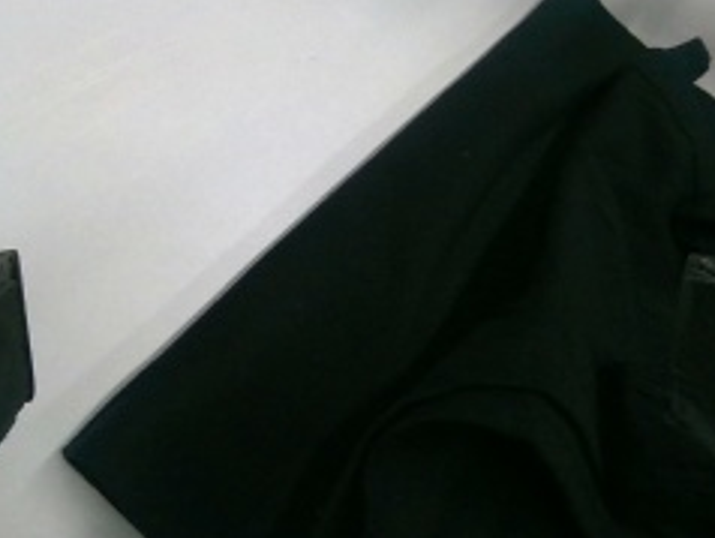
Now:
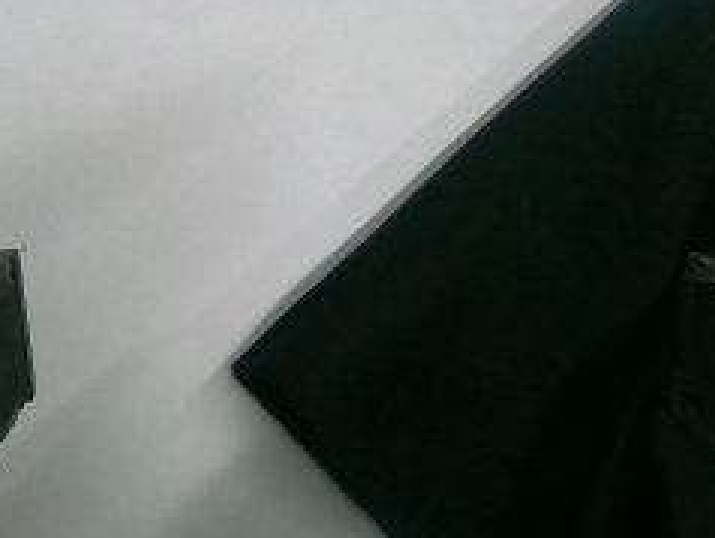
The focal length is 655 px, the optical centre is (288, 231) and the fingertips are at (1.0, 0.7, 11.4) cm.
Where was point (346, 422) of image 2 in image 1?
[151, 489]
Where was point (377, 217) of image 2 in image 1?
[186, 325]
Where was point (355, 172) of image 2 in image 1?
[172, 290]
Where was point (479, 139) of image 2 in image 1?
[271, 254]
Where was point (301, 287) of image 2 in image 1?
[121, 385]
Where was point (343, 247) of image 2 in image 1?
[155, 353]
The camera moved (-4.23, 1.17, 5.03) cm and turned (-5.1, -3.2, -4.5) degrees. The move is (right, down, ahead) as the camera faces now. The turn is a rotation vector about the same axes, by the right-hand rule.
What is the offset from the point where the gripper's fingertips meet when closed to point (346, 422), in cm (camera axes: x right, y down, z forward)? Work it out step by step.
In image 1: (151, 489)
Lens distortion: small
Without the rotation = (151, 489) rotated by (5.1, 3.2, 4.5) degrees = (175, 412)
Shift in x = 175 - 346 = -171 px
Pixels from centre = 175 - 288 = -113 px
Depth = (focal length * move right - pixels from centre * move ahead) / shift = (655 * (-4.23) - (-113) * 5.03) / (-171) = (-2770.65 - (-568.39)) / (-171) = -2202.26 / (-171) = 12.9 cm
Right of the camera = (x - centre x) * depth / focal length = (346 - 288) * 12.9 / 655 = 1.1 cm
Down from the camera = (y - centre y) * depth / focal length = (422 - 231) * 12.9 / 655 = 3.8 cm
Offset = (right, down, depth) - fingertips = (1.1, 3.8, 12.9) - (1.0, 0.7, 11.4) = (0.1, 3.1, 1.5) cm
Is that point where the fingertips would close? no
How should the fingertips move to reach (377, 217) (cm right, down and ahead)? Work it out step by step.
In image 1: (186, 325)
Lens distortion: small
Without the rotation = (186, 325) rotated by (5.1, 3.2, 4.5) degrees = (219, 259)
Shift in x = 219 - 377 = -158 px
Pixels from centre = 219 - 288 = -69 px
Depth = (focal length * move right - pixels from centre * move ahead) / shift = (655 * (-4.23) - (-69) * 5.03) / (-158) = (-2770.65 - (-347.07)) / (-158) = -2423.58 / (-158) = 15.3 cm
Right of the camera = (x - centre x) * depth / focal length = (377 - 288) * 15.3 / 655 = 2.1 cm
Down from the camera = (y - centre y) * depth / focal length = (217 - 231) * 15.3 / 655 = -0.3 cm
Offset = (right, down, depth) - fingertips = (2.1, -0.3, 15.3) - (1.0, 0.7, 11.4) = (1.1, -1.0, 3.9) cm
Is that point where the fingertips would close? no
